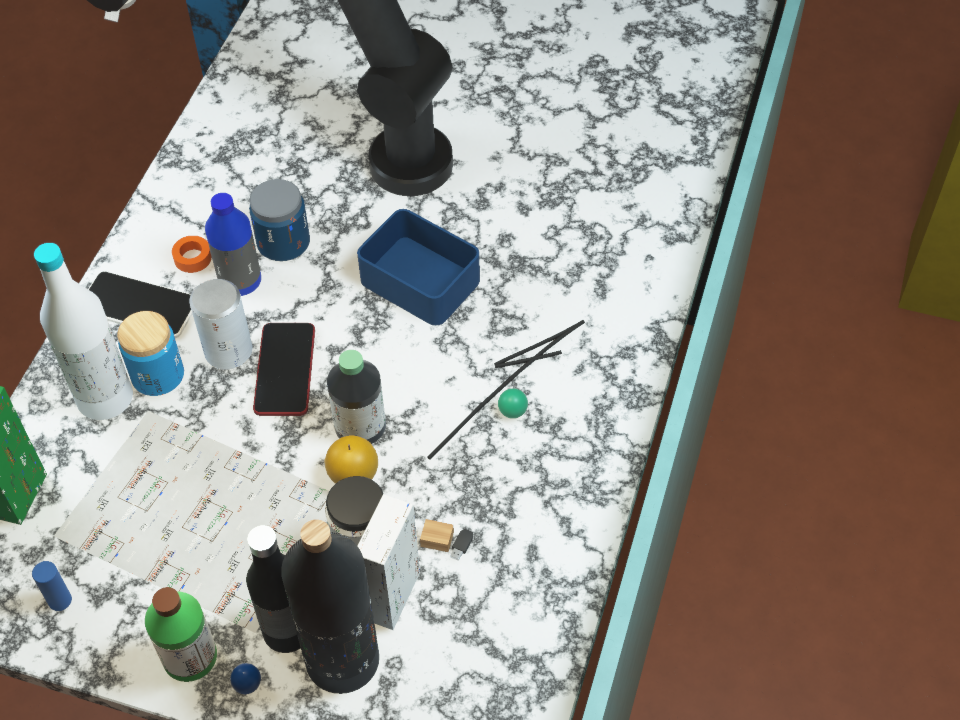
more distant: the jar at (279, 220) or point (869, 432) ... point (869, 432)
the block at (437, 535) distance from viewpoint ... 1.79 metres
range to point (113, 562) ... 1.79 metres
